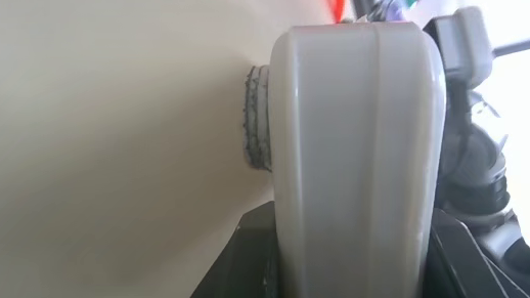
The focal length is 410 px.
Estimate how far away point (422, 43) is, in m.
0.06
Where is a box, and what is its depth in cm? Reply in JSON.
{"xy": [358, 195], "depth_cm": 6.2}
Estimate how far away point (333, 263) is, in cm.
6.4
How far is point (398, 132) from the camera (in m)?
0.06
